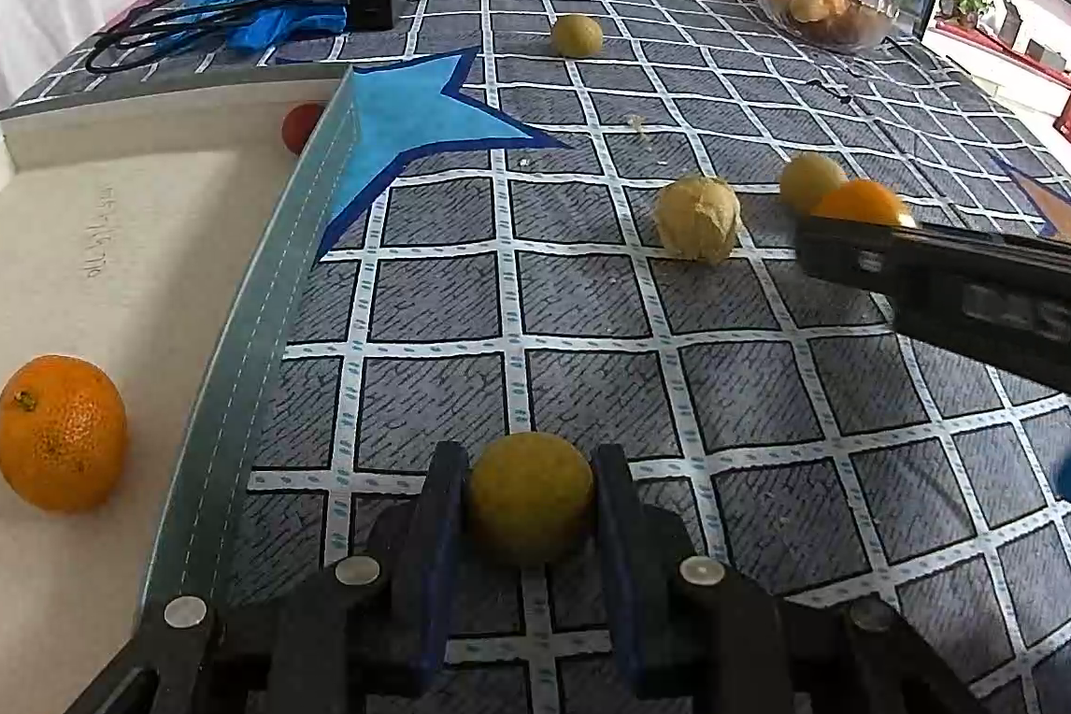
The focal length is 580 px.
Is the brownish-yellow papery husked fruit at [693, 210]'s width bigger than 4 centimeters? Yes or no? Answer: no
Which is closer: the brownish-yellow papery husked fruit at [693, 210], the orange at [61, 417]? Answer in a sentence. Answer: The nearer to the camera, of the brownish-yellow papery husked fruit at [693, 210] and the orange at [61, 417], is the orange.
